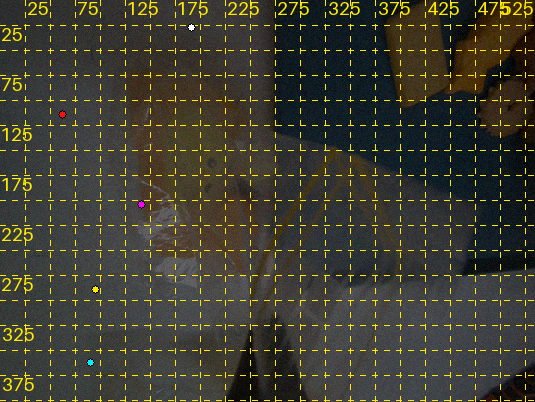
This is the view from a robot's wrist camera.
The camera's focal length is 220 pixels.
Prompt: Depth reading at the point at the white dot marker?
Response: 14.3 centimeters

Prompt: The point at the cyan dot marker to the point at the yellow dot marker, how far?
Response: 8.2 centimeters

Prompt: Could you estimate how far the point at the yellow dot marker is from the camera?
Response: 19.2 centimeters

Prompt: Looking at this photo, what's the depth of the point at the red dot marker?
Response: 14.9 centimeters

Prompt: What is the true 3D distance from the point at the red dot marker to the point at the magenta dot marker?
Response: 7.4 centimeters

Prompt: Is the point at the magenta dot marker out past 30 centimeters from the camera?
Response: no

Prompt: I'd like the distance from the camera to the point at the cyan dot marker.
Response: 21.6 centimeters

